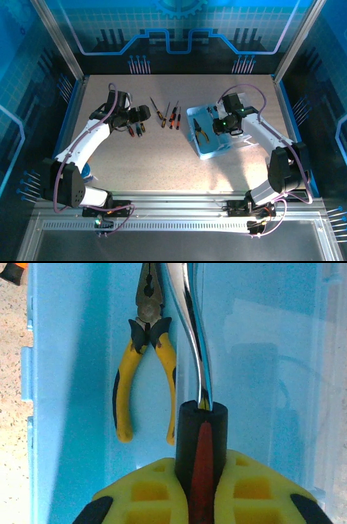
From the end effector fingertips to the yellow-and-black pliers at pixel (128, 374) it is 117 mm.
